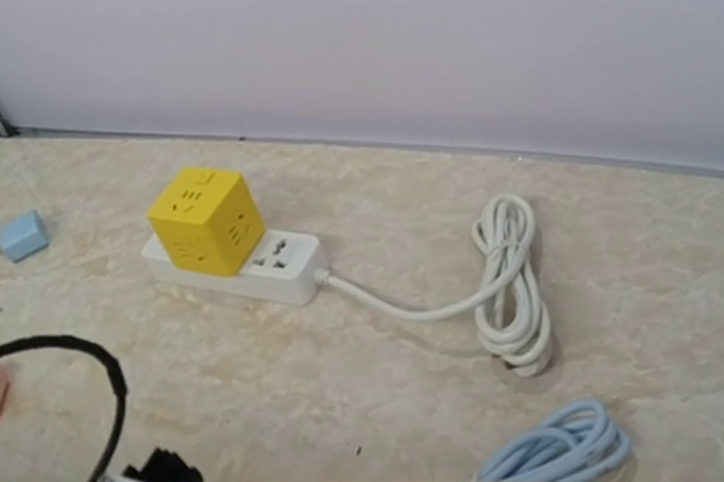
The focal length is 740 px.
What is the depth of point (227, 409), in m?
0.526
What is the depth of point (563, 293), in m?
0.533
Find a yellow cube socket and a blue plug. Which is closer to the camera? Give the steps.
Yellow cube socket: at (206, 220), depth: about 52.4 cm
Blue plug: at (25, 238), depth: about 68.5 cm
Compare the depths: 52.4 < 68.5
Answer: yellow cube socket
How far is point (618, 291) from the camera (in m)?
0.523
